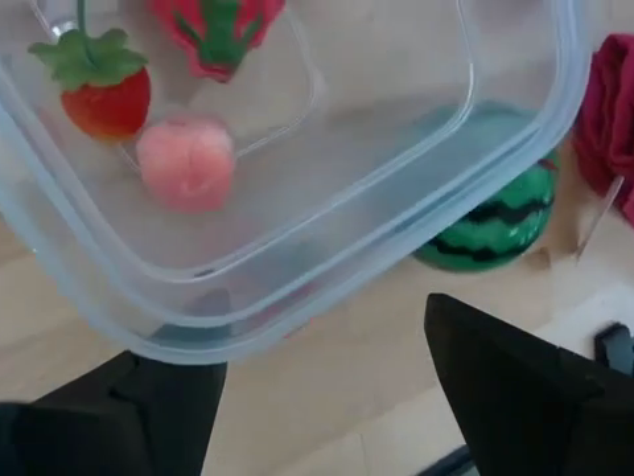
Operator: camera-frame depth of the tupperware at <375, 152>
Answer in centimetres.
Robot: 17.9 centimetres
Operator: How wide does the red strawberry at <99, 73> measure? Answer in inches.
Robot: 1.0 inches
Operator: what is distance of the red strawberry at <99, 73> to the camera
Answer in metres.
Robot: 0.114 metres
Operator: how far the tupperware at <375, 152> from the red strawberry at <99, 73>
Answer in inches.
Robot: 4.3 inches
